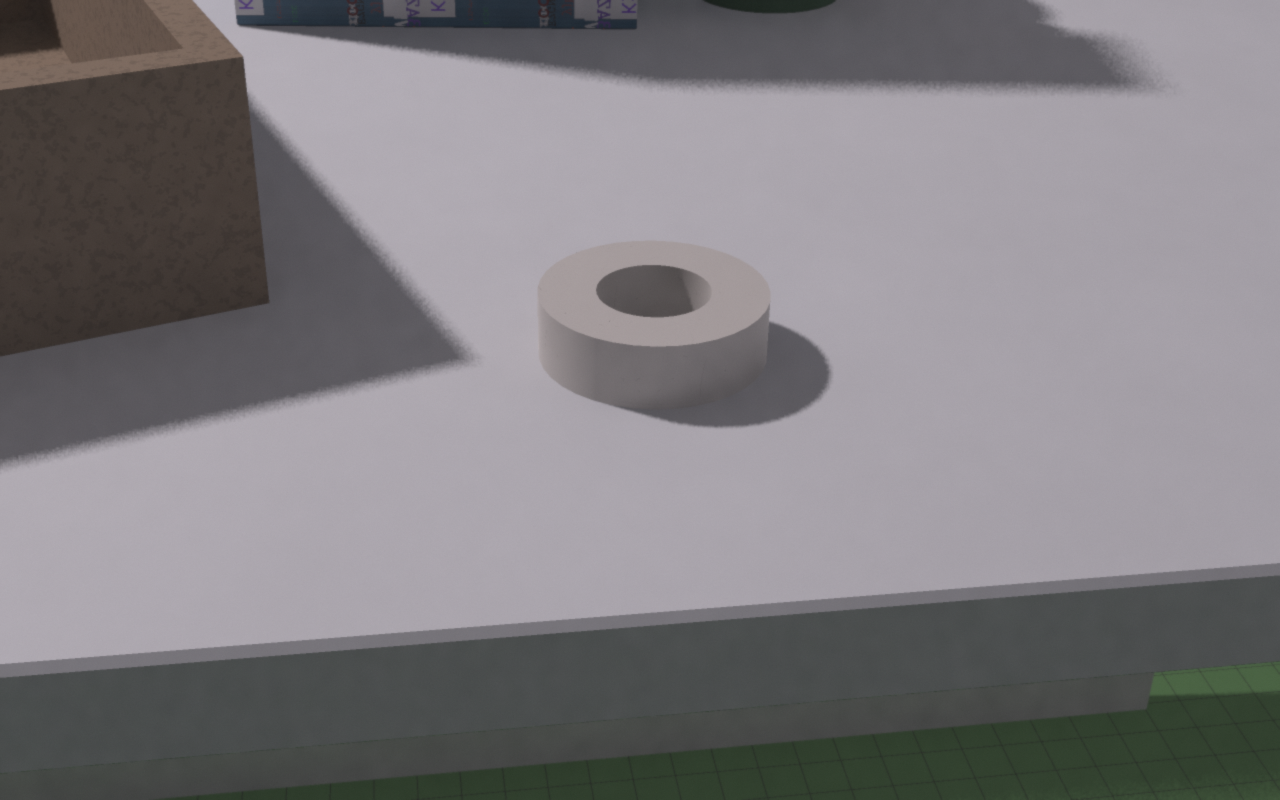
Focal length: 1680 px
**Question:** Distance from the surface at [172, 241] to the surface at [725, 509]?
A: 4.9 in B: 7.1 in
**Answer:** B: 7.1 in

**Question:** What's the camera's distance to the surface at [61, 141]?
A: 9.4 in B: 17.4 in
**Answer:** B: 17.4 in

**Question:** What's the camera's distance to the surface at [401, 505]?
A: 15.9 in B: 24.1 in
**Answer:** A: 15.9 in

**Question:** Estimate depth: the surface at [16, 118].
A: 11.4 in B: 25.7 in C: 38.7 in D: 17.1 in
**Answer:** D: 17.1 in

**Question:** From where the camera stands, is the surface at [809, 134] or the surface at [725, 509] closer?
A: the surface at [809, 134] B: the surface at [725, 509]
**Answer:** B: the surface at [725, 509]

